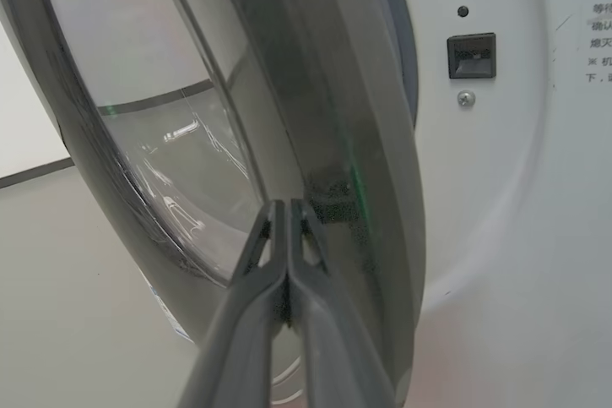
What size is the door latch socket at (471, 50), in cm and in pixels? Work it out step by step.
Actual size ≈ 2.1 cm
Edges: (471, 35), (473, 78)
Size in pixels = √((473 - 471)² + (78 - 35)²) = 43 px
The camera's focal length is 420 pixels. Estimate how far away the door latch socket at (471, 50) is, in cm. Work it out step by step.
Distance = focal length · actual size / size in pixels = 420 · 2.1 / 43 = 20.5 cm
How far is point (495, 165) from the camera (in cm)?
21.2
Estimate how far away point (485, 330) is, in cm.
24.6
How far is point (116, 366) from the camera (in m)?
0.688
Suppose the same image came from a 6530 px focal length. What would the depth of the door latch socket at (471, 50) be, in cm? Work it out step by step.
Distance = focal length · actual size / size in pixels = 6530 · 2.1 / 43 = 318.9 cm
